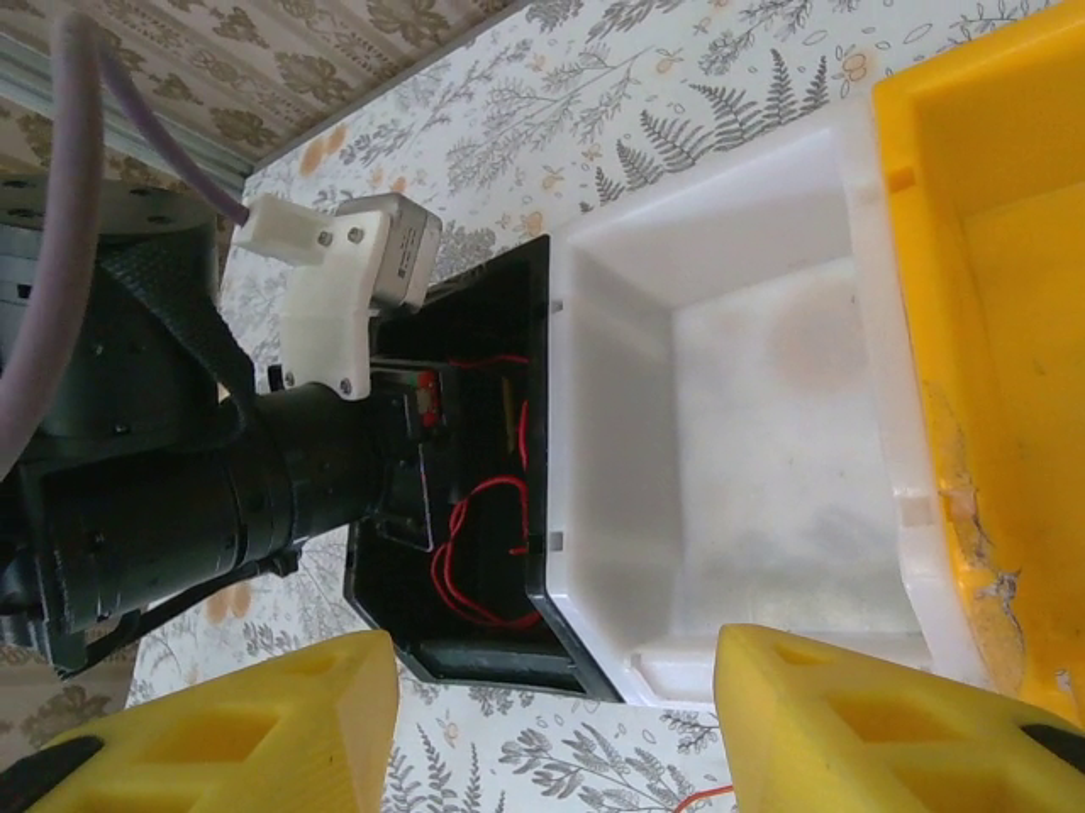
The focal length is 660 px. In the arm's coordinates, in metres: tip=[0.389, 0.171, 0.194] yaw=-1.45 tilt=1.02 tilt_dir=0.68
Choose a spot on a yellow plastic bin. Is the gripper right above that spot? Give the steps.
Yellow plastic bin: pixel (980, 126)
Where the gripper would land: (896, 654)
Error right in the image ≈ 0.065 m
Error up in the image ≈ 0.149 m
Image right, in the arm's axes = (cos(yaw), sin(yaw)) = (cos(-1.45), sin(-1.45)) = (0.121, -0.993)
Image up, in the arm's axes = (-sin(yaw), cos(yaw)) = (0.993, 0.121)
Move = error right × image right + error up × image up = 0.065 × (0.121, -0.993) + 0.149 × (0.993, 0.121) = (0.156, -0.047) m
Goal = tip + move = (0.389, 0.171) + (0.156, -0.047) = (0.545, 0.124) m
Length of the move = √(0.156² + (-0.047)²) = 0.163 m
Lined up (within 0.02 m)? 0.163 ≥ 0.02, so no
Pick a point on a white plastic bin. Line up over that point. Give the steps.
White plastic bin: pixel (740, 464)
Where the gripper would land: (896, 654)
Error right in the image ≈ -0.045 m
Error up in the image ≈ 0.074 m
Image right, in the arm's axes = (cos(yaw), sin(yaw)) = (cos(-1.45), sin(-1.45)) = (0.121, -0.993)
Image up, in the arm's axes = (-sin(yaw), cos(yaw)) = (0.993, 0.121)
Move = error right × image right + error up × image up = -0.045 × (0.121, -0.993) + 0.074 × (0.993, 0.121) = (0.068, 0.054) m
Goal = tip + move = (0.389, 0.171) + (0.068, 0.054) = (0.457, 0.225) m
Length of the move = √(0.068² + 0.054²) = 0.087 m
Lined up before the move (within 0.02 m)? 0.087 ≥ 0.02, so no
